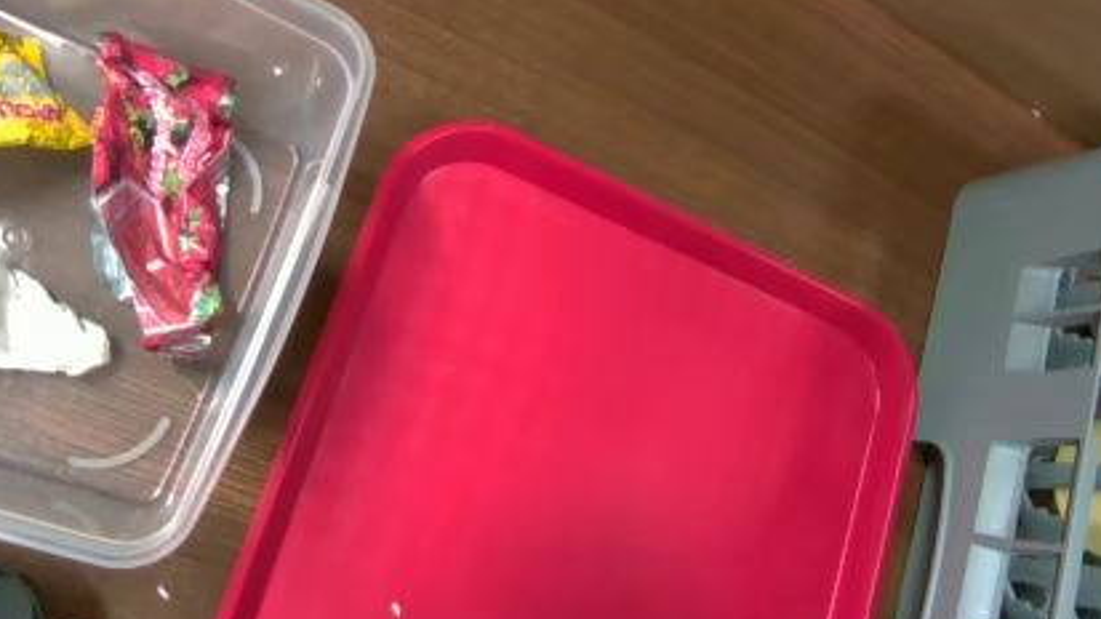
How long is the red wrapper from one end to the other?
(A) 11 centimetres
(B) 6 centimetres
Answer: A
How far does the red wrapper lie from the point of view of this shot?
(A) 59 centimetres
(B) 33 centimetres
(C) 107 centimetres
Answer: B
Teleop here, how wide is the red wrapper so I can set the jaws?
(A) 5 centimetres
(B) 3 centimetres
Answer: A
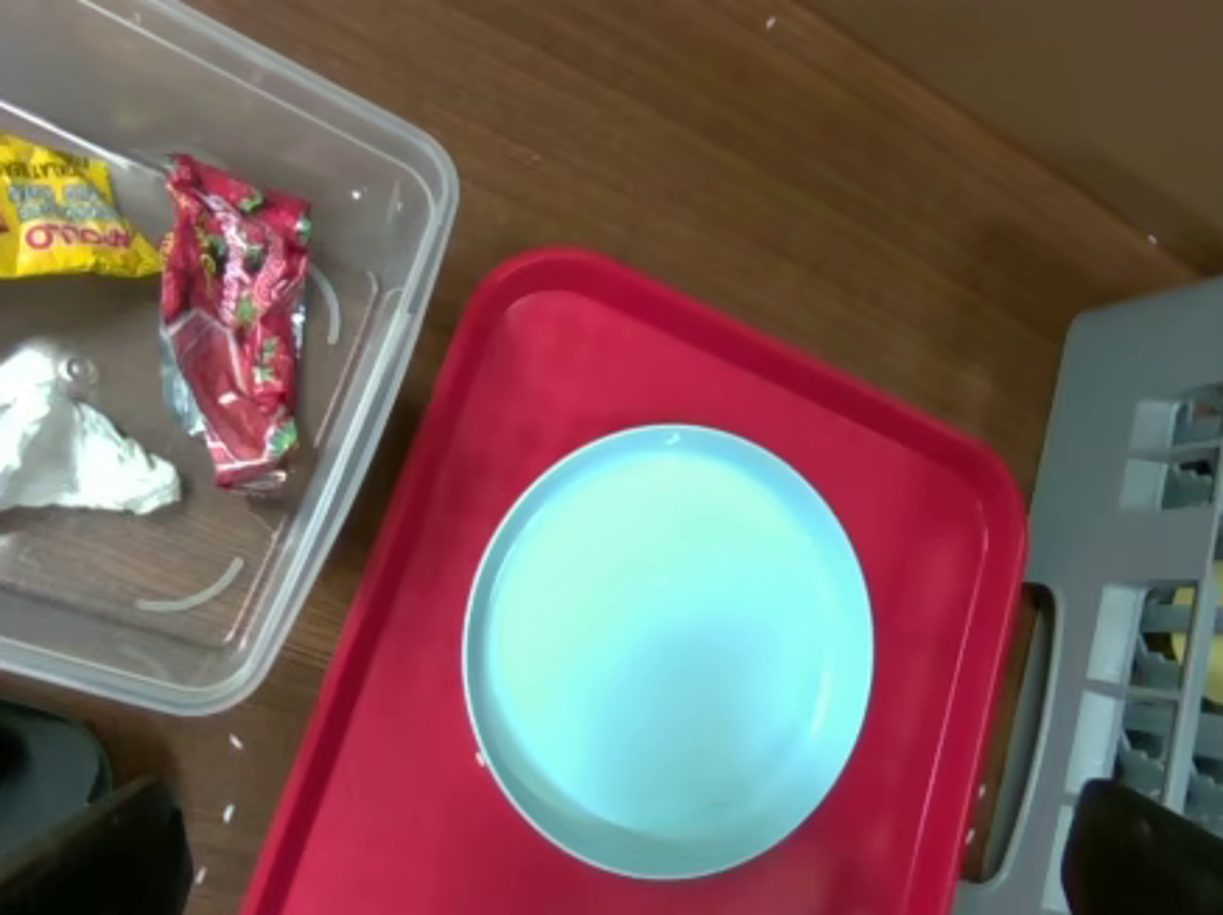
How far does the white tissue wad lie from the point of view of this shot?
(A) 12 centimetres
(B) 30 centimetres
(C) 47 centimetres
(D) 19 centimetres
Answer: B
